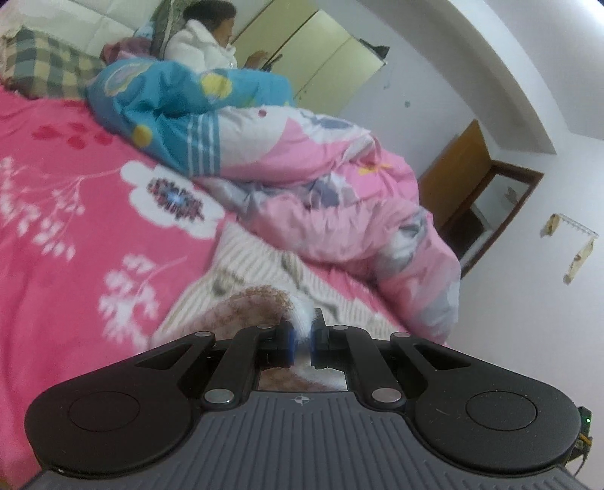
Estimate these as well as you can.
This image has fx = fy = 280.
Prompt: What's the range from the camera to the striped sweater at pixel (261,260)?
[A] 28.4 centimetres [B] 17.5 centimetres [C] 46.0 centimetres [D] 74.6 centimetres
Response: [C] 46.0 centimetres

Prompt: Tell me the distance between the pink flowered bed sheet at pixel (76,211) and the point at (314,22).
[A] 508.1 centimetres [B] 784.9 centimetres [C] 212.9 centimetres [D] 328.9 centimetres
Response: [C] 212.9 centimetres

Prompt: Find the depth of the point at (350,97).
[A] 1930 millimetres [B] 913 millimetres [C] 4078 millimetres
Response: [A] 1930 millimetres

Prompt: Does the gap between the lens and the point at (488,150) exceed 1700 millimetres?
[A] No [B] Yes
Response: [B] Yes

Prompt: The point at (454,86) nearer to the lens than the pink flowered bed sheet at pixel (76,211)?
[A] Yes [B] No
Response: [B] No

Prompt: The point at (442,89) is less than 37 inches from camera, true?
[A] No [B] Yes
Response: [A] No

